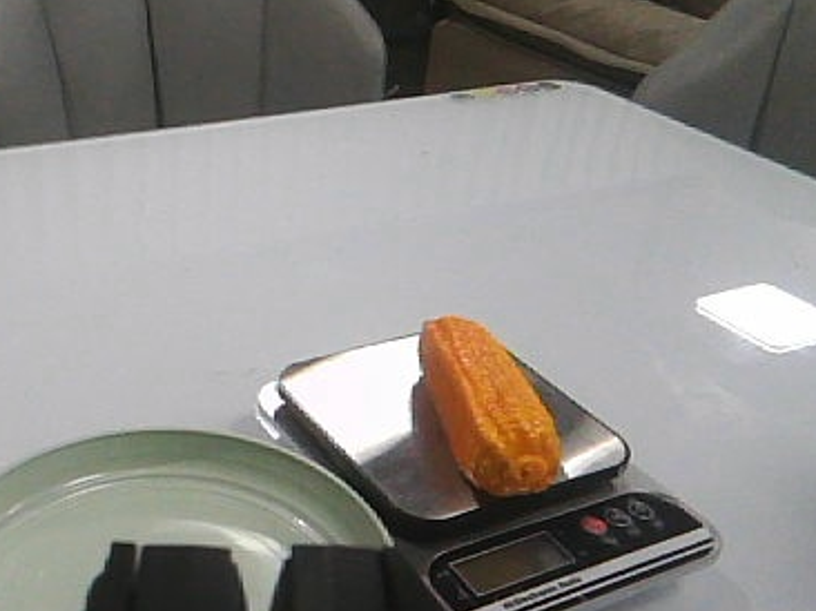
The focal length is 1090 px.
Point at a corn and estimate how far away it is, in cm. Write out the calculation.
Location: (496, 422)
Endpoints: (442, 424), (532, 385)
Size in pixels = √((532 - 442)² + (424 - 385)²) = 98 px
True size ≈ 4.6 cm
Distance = focal length × true size / size in pixels = 1090 × 4.6 / 98 = 51.2 cm
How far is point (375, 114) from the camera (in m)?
1.058
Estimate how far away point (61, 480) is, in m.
0.518
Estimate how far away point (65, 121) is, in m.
1.213
